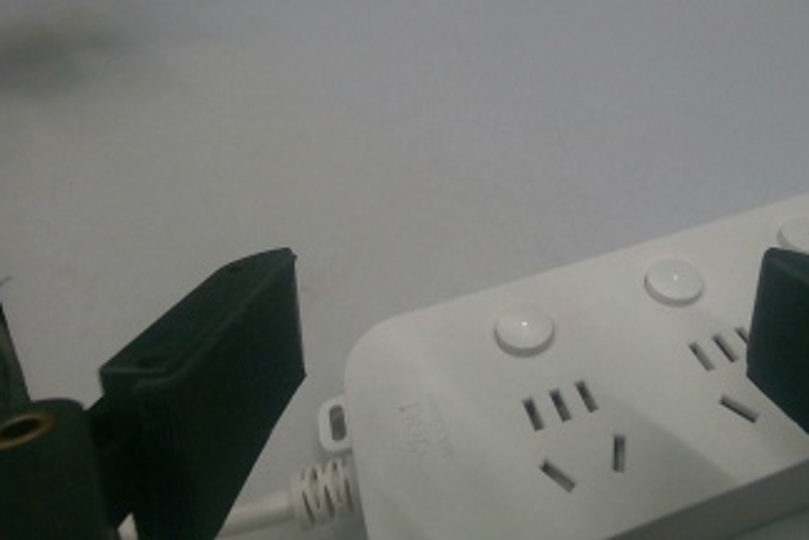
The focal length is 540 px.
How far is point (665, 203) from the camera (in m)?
0.20
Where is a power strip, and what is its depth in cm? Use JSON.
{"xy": [563, 416], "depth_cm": 11.4}
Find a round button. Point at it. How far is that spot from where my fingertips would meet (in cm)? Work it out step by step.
Where the fingertips would meet: pixel (506, 271), depth ≈ 11.2 cm
Round button: pixel (672, 278), depth ≈ 13.6 cm
Forward = object depth − fingertip depth = 13.6 − 11.2 = 2.4 cm
Right of the fingertips ≈ 4.4 cm
Down from the fingertips ≈ 0.3 cm
Distance = √(forward² + right² + down²) = √(2.4² + 4.4² + 0.3²) = 5.0 cm
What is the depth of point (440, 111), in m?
0.27
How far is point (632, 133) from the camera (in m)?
0.24
